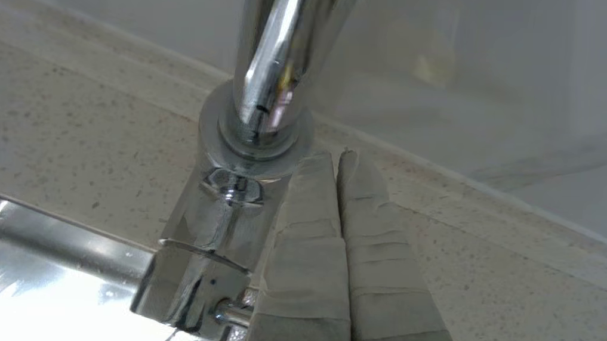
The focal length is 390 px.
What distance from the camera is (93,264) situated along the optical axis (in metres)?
0.41

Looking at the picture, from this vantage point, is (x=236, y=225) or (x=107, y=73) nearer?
(x=236, y=225)

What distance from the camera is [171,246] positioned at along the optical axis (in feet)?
0.55

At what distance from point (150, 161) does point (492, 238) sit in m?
0.25

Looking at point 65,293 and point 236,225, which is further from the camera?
point 65,293

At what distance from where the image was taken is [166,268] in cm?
16.3

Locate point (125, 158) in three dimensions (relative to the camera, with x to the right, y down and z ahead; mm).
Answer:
(-116, -8, 248)

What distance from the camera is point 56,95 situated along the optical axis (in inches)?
9.88

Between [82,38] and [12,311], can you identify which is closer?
[82,38]

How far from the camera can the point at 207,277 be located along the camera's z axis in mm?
164

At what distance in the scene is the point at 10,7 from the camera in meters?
0.23

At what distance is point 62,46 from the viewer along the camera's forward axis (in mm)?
245

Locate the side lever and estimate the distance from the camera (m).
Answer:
(231, 313), 0.170 m

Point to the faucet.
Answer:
(271, 62)

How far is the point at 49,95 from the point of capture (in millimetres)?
250

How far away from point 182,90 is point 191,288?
139 mm

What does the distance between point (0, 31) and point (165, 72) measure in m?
0.11

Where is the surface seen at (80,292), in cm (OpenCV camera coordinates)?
(-23.8, 13.0, 39.7)

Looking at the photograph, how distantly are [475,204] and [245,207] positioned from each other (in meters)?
0.17
